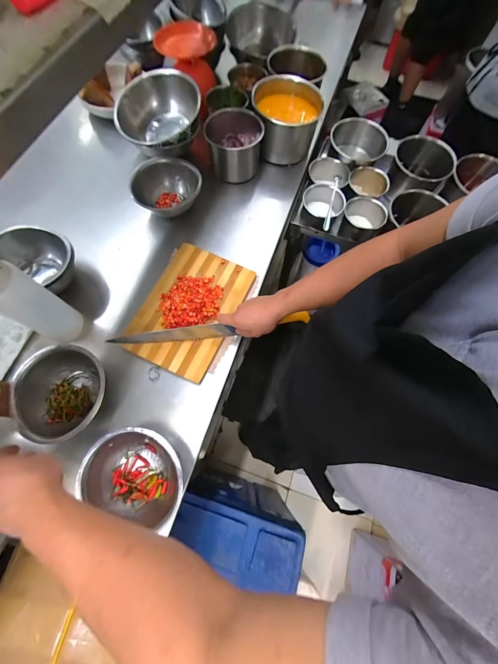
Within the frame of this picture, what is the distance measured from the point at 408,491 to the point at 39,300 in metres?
0.610

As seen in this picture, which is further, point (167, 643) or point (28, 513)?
point (28, 513)

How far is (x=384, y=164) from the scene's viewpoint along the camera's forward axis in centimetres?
96.0

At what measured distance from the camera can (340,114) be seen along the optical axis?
2005 mm

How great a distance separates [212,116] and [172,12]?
38.3cm

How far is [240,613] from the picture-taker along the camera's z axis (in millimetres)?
219

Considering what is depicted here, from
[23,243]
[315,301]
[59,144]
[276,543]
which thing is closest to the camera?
[315,301]

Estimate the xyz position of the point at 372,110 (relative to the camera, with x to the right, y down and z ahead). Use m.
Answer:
(0.864, -1.550, 1.856)

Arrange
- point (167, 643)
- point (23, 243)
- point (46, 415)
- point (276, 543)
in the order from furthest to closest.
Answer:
point (276, 543) > point (23, 243) > point (46, 415) > point (167, 643)

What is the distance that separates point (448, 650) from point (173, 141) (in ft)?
2.927

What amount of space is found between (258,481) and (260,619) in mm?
1135

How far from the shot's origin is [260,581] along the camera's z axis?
0.685 meters

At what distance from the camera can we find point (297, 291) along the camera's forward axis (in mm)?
462

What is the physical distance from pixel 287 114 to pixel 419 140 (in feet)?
1.407

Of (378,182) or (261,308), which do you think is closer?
(261,308)

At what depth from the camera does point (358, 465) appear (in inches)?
9.71

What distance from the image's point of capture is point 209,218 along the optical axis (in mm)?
756

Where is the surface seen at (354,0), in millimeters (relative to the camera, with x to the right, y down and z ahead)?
(545, -1709, 1365)

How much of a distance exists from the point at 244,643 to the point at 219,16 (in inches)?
52.62

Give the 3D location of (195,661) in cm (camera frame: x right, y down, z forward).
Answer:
(-3.8, 23.6, 19.0)

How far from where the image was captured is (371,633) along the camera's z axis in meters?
0.158

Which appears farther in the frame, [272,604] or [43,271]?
[43,271]

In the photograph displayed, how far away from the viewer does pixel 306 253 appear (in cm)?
128.2
